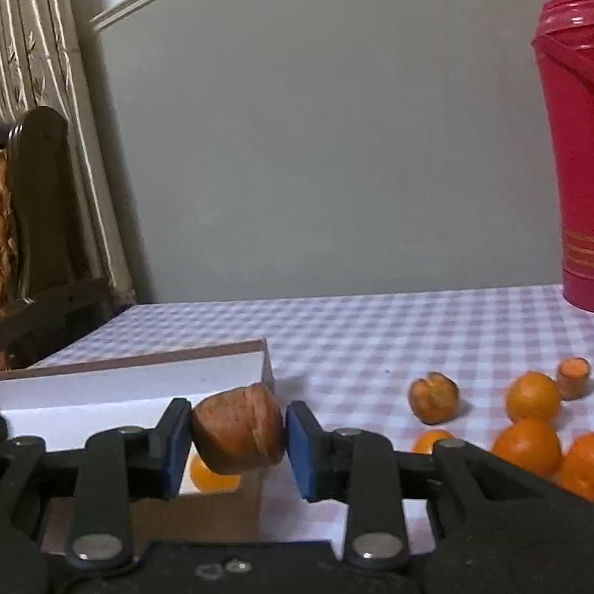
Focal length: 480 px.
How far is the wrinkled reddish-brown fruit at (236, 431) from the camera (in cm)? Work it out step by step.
True size ≈ 2.6 cm
Edge pixels: (194, 442), (283, 420)
Size in pixels = sqrt((283 - 194)^2 + (442 - 420)^2) = 92 px
Depth = focal length * true size / size in pixels = 480 * 2.6 / 92 = 13.6 cm
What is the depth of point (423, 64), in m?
0.524
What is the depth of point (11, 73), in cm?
80.3
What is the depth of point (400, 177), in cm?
58.8
